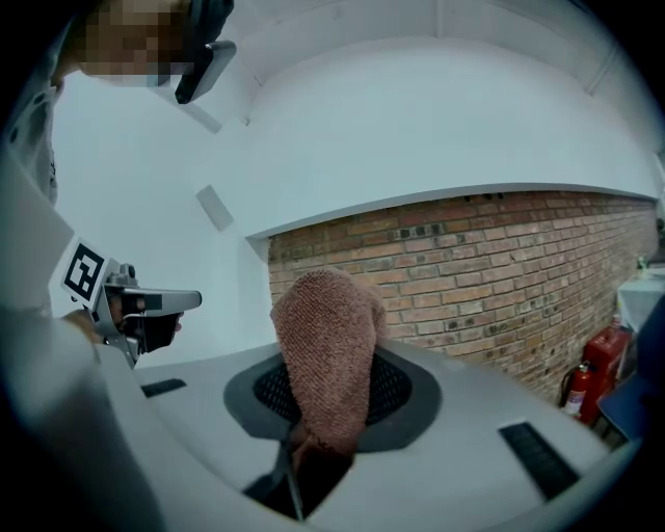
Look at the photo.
Input: Depth of the spot at (342, 144) from the viewer?
a. 218 millimeters b. 135 millimeters c. 352 millimeters d. 569 millimeters
Output: d.
Input: i need the depth for the brown cloth @ (327, 343)
a. 107 millimeters b. 70 millimeters c. 46 millimeters
Output: b.
Input: Identify the one closer to the camera: the spot at (337, 198) or the spot at (316, 389).
a. the spot at (337, 198) b. the spot at (316, 389)
Output: b.
Input: Where along the depth axis is the spot at (403, 142), counting from the camera?
a. 137 millimeters b. 72 millimeters c. 259 millimeters d. 490 millimeters
Output: d.
Input: Give the 3D distance separating the brown cloth @ (327, 343) and the spot at (337, 198).
a. 560 millimeters b. 354 millimeters
Output: a.
